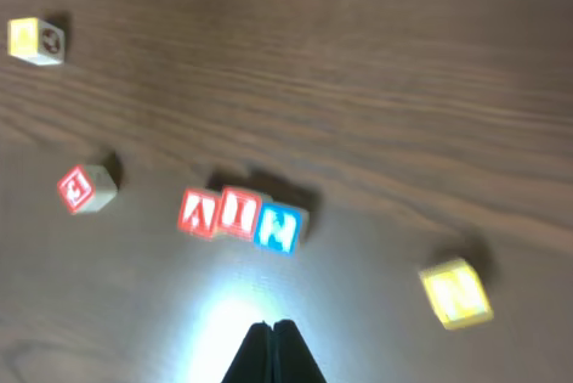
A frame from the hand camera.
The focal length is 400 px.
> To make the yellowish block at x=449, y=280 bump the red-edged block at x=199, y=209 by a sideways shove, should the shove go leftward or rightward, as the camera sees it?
leftward
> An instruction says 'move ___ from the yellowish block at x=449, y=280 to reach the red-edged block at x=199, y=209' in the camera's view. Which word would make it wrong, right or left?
right
